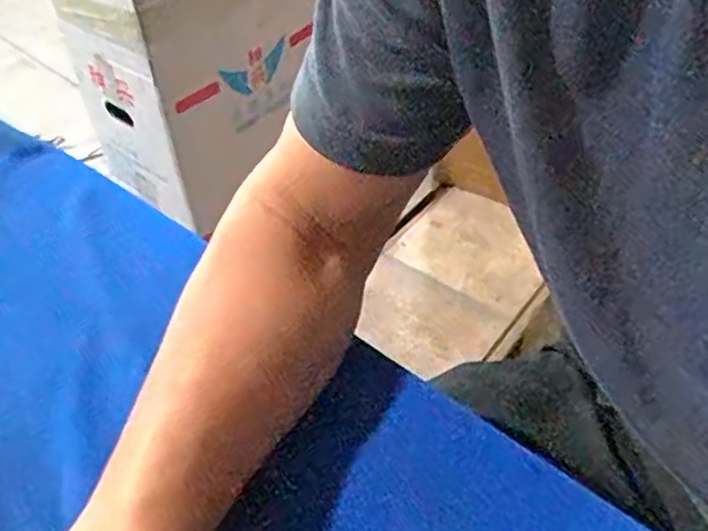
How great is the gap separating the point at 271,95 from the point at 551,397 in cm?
88.3

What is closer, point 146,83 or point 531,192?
point 531,192

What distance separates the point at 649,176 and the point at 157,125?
1030 millimetres

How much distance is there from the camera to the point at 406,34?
0.293 m

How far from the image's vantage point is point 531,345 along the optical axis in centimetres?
117.6

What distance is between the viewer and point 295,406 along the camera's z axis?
36.2 centimetres

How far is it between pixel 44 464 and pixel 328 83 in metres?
0.440

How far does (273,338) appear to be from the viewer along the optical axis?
0.355 metres

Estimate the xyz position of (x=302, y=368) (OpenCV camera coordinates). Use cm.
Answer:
(-2.7, 5.3, 36.6)

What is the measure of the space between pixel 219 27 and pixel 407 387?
83.3cm

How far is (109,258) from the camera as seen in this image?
25.55 inches

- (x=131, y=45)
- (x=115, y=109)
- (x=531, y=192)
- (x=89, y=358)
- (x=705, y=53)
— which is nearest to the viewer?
(x=705, y=53)

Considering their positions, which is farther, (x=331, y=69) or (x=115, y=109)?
(x=115, y=109)

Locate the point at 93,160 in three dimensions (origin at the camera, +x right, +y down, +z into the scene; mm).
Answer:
(-698, -281, 1807)

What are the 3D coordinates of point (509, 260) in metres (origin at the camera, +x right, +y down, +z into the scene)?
(0.277, -0.011, 1.304)

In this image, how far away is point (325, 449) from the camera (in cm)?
36.5

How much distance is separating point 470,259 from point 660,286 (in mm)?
1014

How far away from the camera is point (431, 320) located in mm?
1147

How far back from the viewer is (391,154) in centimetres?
33.8

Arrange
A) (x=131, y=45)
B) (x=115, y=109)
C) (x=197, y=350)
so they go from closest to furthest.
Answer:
(x=197, y=350) < (x=131, y=45) < (x=115, y=109)

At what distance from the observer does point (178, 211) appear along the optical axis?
132.4 centimetres

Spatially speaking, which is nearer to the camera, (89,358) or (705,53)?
(705,53)

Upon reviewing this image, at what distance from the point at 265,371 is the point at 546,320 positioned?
2.969ft
